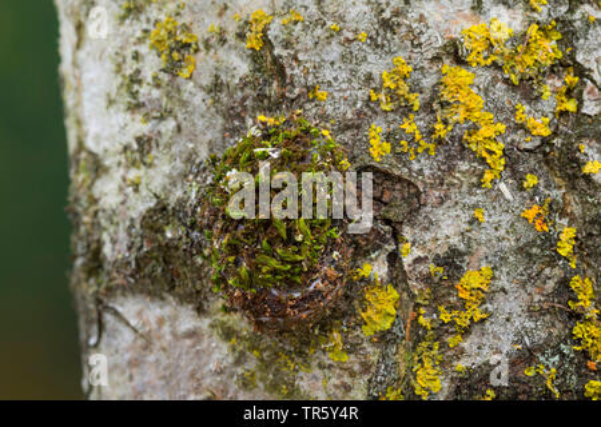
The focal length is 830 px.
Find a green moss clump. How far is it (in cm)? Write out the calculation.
Position in the image: (278, 247)
Endpoints: (275, 119), (278, 327)
Apparent size = sqrt((278 - 275)**2 + (327 - 119)**2) = 208 px
Physical size ~ 5.0 cm
Distance from the camera = focal length * physical size / apparent size = 830 * 5.0 / 208 = 20.0 cm
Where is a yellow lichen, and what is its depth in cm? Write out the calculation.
Position in the image: (474, 115)
Endpoints: (445, 64), (500, 176)
Apparent size = sqrt((500 - 445)**2 + (176 - 64)**2) = 125 px
Physical size ~ 3.0 cm
Distance from the camera = focal length * physical size / apparent size = 830 * 3.0 / 125 = 19.9 cm
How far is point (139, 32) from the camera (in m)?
0.220
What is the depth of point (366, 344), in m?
0.204
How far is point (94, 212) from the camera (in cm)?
24.1
